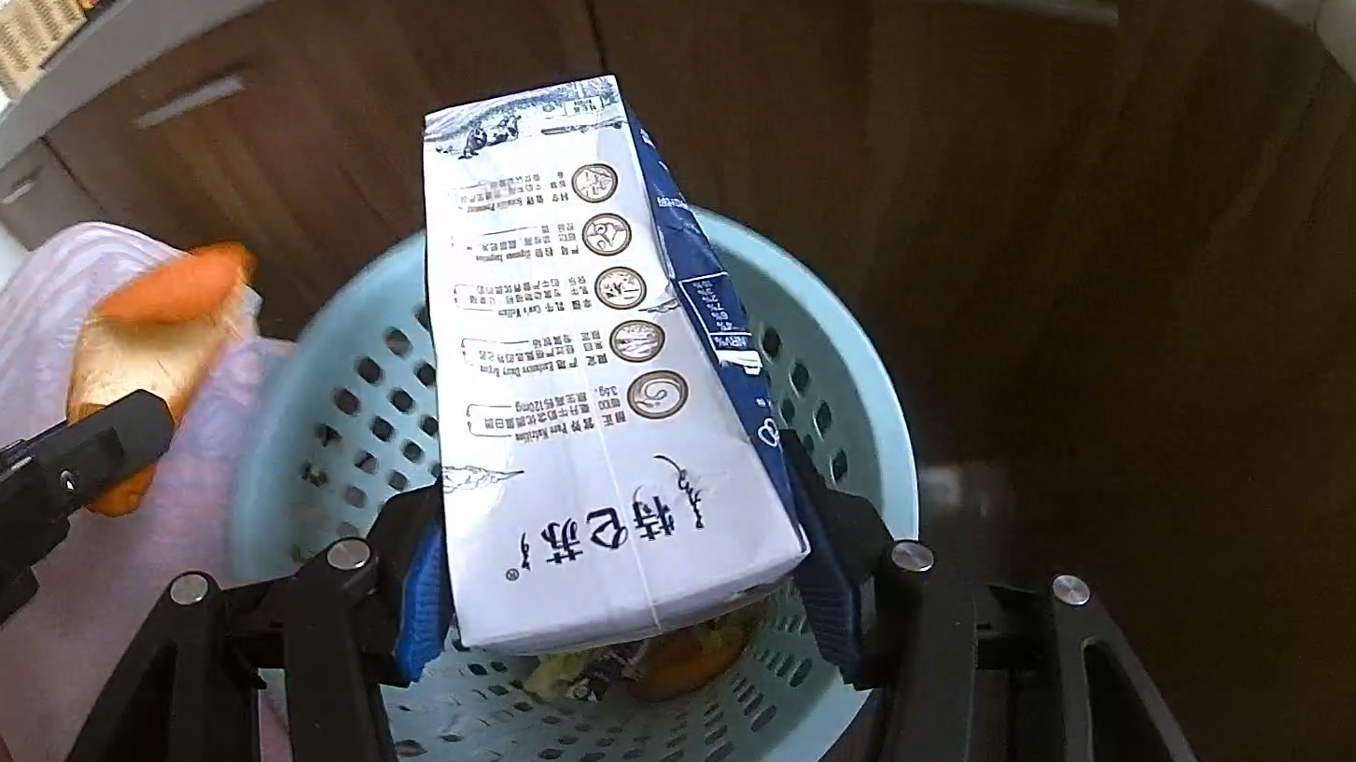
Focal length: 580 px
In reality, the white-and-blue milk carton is 58 millimeters wide.
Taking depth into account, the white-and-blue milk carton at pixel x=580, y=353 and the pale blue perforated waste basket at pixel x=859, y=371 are 124 millimeters apart.
